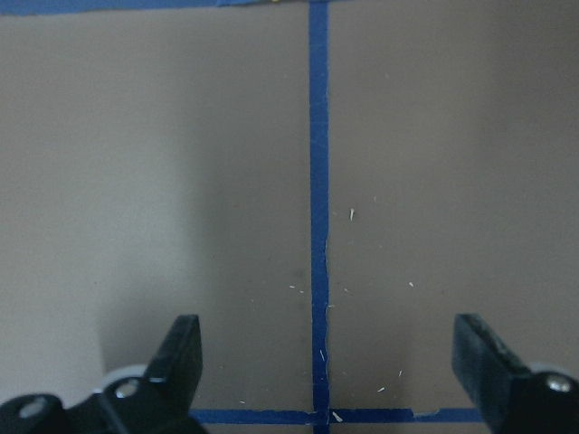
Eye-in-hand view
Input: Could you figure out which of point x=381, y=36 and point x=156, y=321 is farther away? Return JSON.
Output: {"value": "point x=156, y=321"}
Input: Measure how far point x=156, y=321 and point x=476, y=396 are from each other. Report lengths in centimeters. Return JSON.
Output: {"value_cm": 18}
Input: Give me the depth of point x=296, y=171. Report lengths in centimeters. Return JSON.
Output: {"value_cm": 23}
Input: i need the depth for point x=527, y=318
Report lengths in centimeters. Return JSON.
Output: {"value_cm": 24}
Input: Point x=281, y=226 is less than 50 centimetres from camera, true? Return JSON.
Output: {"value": true}
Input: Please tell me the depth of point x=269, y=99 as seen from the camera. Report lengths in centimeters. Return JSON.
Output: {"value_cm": 22}
